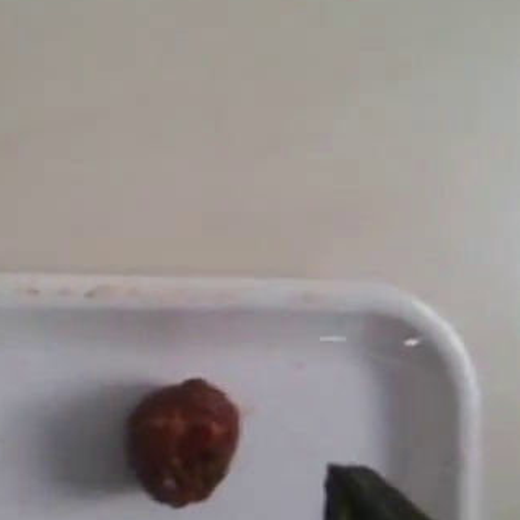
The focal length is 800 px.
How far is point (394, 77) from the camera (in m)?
0.194
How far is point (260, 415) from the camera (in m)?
0.188
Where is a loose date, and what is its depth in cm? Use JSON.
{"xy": [186, 442], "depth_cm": 16.3}
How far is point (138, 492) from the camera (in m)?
0.181
